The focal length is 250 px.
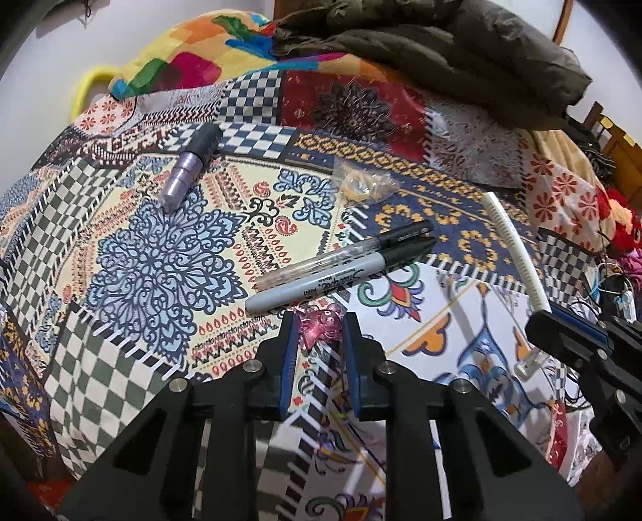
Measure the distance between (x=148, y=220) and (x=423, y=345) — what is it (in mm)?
213

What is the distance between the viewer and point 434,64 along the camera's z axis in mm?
214

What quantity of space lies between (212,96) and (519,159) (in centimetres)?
47.9

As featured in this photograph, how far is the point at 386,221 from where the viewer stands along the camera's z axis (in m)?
0.177

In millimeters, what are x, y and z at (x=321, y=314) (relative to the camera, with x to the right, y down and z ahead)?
(0, 31, 135)

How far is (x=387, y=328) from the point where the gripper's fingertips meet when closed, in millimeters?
40

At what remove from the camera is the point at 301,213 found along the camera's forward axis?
0.172 meters

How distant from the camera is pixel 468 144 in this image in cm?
25.8

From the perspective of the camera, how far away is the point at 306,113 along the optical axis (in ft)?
0.967

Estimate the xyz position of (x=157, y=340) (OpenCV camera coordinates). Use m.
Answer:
(-0.095, 0.048, 0.115)

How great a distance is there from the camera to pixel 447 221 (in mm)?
187

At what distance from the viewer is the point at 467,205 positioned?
20.3cm

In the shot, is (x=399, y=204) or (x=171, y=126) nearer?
(x=399, y=204)

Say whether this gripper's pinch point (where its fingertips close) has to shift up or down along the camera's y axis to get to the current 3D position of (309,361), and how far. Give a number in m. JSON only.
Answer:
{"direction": "down", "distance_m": 0.020}

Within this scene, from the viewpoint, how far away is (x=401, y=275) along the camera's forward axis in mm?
155

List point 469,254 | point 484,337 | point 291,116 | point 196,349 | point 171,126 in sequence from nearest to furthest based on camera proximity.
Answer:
1. point 196,349
2. point 484,337
3. point 469,254
4. point 171,126
5. point 291,116

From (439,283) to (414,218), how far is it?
0.185ft

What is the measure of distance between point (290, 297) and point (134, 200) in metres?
0.170

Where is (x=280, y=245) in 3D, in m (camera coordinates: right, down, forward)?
(-0.026, -0.009, 0.157)

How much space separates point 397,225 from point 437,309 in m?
0.069

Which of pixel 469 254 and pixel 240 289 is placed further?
pixel 469 254

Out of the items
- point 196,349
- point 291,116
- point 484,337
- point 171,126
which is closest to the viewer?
point 196,349

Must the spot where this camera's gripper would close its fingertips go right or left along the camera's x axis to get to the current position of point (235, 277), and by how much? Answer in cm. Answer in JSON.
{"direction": "left", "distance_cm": 5.1}

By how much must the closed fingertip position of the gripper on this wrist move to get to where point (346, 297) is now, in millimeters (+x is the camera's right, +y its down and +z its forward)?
(15, -12, 13)

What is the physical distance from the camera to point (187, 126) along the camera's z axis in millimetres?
234

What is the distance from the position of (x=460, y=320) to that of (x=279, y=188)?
6.40 inches

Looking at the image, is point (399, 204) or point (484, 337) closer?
point (484, 337)
